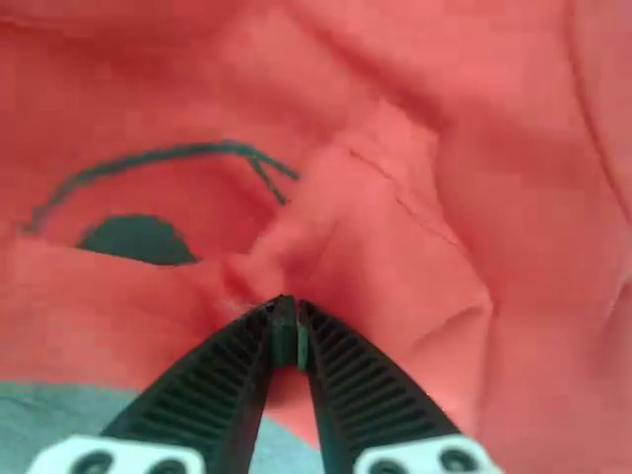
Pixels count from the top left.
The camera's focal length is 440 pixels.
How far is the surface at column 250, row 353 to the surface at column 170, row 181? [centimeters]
6.0
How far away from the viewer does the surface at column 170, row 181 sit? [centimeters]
13.2
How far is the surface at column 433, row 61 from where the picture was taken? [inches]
4.6
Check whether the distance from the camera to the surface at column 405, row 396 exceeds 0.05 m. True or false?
True
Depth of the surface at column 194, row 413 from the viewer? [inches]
3.2
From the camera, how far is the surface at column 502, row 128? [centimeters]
12.5
